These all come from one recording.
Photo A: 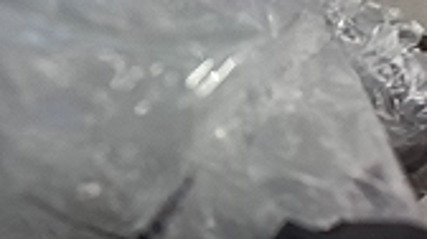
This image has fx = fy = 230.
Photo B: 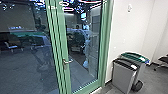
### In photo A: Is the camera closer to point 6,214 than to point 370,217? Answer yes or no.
yes

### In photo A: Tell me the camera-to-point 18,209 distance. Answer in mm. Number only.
129

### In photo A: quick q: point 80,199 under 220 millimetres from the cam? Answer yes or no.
yes

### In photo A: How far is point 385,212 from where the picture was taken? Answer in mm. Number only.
152

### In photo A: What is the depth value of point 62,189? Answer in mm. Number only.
133

